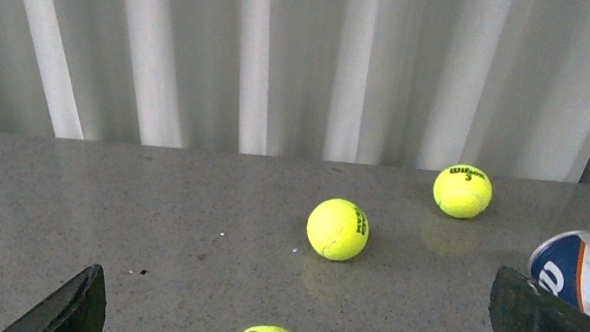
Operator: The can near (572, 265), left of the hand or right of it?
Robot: right
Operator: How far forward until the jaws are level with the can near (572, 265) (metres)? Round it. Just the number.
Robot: 0.24
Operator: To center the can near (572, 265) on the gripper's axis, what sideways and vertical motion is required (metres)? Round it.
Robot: right by 0.27; down by 0.19
